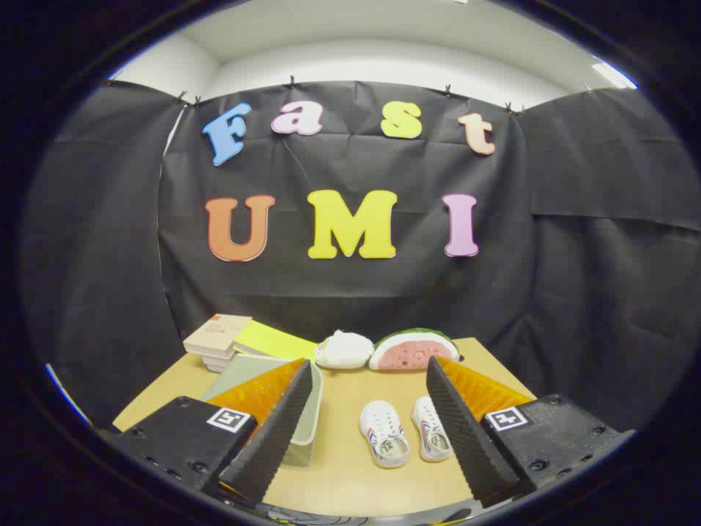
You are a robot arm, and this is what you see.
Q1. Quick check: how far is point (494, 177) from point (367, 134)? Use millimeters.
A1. about 558 mm

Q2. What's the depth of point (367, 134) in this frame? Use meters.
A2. about 0.776 m

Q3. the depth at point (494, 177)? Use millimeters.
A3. about 784 mm

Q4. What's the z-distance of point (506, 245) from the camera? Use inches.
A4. about 33.1 in

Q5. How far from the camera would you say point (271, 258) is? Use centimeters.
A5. about 85.5 cm

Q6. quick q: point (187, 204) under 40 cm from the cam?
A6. nope

